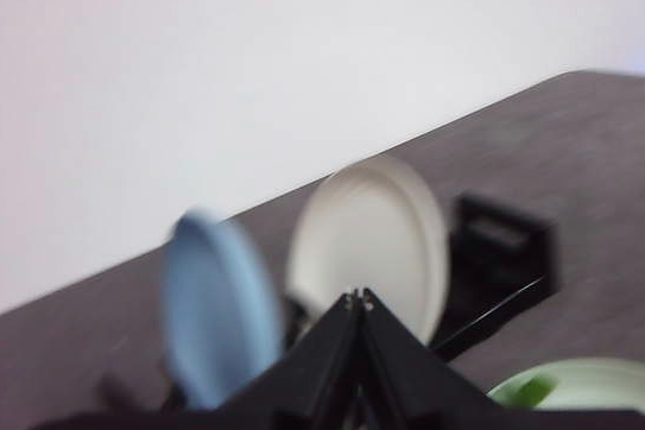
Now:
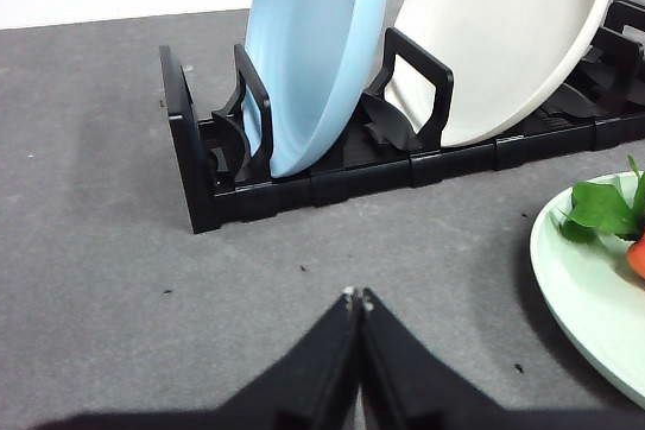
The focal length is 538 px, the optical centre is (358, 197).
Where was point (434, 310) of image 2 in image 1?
out of view
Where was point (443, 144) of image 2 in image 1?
hidden
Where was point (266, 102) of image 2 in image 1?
hidden
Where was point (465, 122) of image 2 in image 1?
hidden
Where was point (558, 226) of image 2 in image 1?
out of view
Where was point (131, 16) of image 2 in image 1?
[48, 294]
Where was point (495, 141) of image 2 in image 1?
hidden
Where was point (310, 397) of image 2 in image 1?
on the gripper
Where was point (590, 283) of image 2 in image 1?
out of view
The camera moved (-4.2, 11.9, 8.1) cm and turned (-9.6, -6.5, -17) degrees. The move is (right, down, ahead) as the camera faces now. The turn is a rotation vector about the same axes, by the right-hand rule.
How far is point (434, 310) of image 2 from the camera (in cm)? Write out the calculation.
Same point in image 1: out of view, so can't triangulate
Depth ≈ 27.5 cm
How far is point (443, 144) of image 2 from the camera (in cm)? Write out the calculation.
Same point in image 1: hidden, so can't triangulate
Depth ≈ 36.2 cm
